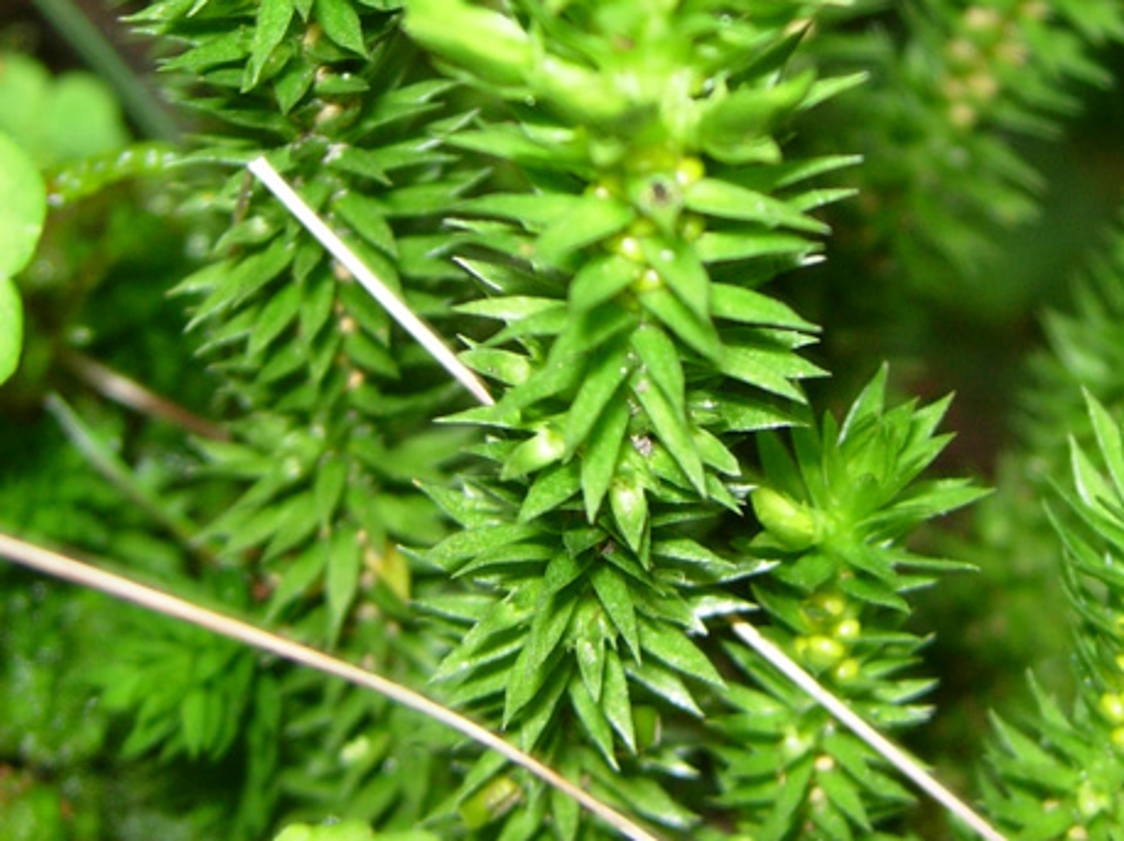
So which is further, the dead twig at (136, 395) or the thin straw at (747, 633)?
dead twig
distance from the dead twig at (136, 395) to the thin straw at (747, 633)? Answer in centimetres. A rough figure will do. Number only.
4
